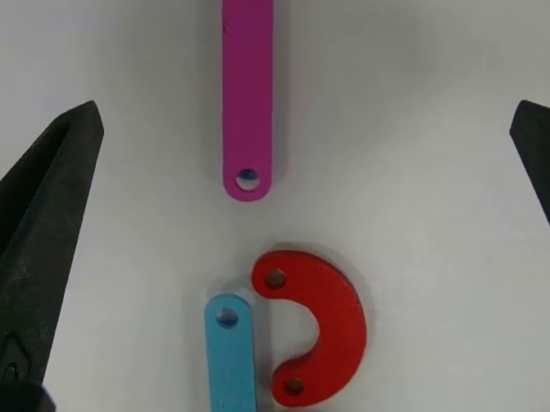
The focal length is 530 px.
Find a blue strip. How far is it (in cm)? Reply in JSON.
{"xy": [227, 314], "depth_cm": 22.7}
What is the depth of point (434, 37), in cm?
21.3
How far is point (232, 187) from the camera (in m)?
0.212
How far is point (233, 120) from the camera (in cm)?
20.7
